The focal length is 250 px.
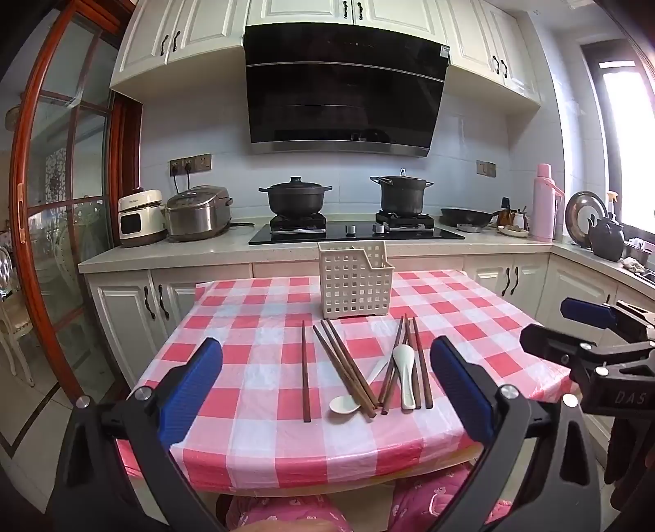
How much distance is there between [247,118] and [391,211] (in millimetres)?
878

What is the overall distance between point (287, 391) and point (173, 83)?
1.45 metres

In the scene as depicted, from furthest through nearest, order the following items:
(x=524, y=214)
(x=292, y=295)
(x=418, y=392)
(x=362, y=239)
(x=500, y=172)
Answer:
1. (x=500, y=172)
2. (x=524, y=214)
3. (x=362, y=239)
4. (x=292, y=295)
5. (x=418, y=392)

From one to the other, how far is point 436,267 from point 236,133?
1138mm

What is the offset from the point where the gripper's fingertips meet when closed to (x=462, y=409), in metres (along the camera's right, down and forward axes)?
(0.053, 0.019, -0.055)

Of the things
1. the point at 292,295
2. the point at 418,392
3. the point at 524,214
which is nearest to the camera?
the point at 418,392

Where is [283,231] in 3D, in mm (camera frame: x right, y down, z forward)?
(-158, -140, 925)

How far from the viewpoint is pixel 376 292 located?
0.50m

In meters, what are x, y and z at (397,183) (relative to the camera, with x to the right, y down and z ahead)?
(0.284, -0.345, 0.947)

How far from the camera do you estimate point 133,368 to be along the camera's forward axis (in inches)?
32.82

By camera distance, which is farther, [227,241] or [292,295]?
[227,241]

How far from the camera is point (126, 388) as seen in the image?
0.88 meters

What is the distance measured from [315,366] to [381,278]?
21.9 centimetres

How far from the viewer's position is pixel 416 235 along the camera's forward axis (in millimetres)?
908

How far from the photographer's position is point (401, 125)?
1035mm

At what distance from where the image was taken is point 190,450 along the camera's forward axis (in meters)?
0.20

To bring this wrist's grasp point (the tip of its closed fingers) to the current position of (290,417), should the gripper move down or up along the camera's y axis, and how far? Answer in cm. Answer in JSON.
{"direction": "down", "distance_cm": 14.8}

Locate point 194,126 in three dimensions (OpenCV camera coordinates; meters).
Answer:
(-0.710, -0.770, 1.067)

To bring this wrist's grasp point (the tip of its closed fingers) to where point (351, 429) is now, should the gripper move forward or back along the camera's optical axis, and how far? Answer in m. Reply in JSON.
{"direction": "forward", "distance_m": 0.122}

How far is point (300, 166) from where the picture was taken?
47.70 inches

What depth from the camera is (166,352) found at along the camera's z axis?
379 millimetres

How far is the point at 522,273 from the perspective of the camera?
2.906ft

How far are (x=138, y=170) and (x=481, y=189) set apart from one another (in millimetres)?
2092

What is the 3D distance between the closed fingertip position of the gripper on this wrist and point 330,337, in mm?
323

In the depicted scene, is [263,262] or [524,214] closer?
[263,262]

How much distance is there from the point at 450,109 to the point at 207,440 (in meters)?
1.75

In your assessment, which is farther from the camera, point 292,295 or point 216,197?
point 216,197
